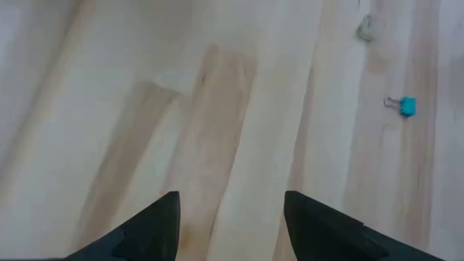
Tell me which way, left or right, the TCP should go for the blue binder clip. right
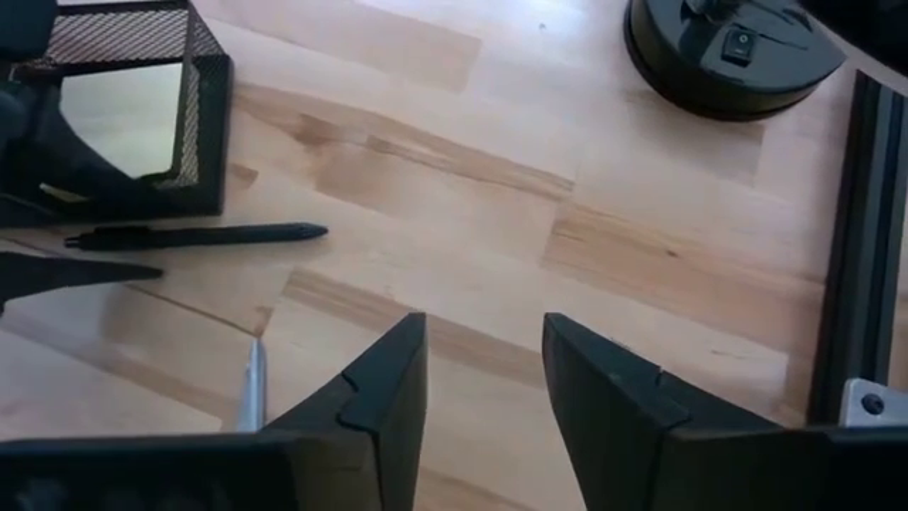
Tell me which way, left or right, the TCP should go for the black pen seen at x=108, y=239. left
